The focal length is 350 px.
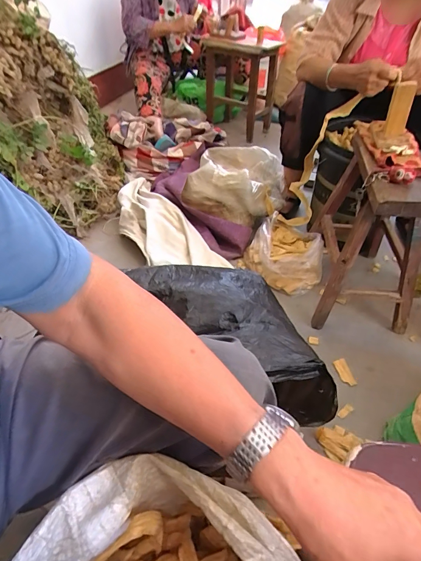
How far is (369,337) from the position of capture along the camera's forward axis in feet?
3.41

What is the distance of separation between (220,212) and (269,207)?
0.725ft

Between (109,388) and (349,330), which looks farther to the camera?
(349,330)

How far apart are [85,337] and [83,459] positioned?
18.8cm

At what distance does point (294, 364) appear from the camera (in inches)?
25.09

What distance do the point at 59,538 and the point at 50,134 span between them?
1.15 meters

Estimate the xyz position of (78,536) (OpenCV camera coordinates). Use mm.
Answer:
(-143, 276, 378)

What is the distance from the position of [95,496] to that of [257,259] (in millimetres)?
873

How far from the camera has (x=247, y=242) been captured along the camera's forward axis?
1.24 m

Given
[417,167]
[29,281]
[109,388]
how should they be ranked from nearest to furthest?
[29,281] → [109,388] → [417,167]

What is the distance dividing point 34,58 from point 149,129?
628mm

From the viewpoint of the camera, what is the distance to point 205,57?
200.9 centimetres

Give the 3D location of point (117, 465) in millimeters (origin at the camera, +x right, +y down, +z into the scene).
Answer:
(-108, 214, 405)

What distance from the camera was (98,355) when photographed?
0.28 m

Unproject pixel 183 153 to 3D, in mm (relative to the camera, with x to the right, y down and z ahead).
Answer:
(-127, -596, 1646)

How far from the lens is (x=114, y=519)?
38.6 cm

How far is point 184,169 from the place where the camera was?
1.54 m

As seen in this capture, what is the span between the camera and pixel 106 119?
65.50 inches

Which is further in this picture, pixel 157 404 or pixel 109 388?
pixel 109 388

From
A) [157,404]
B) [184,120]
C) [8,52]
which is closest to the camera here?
[157,404]

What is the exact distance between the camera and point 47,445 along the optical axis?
1.261 ft

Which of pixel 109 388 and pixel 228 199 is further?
pixel 228 199

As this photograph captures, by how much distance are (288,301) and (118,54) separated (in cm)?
193.1
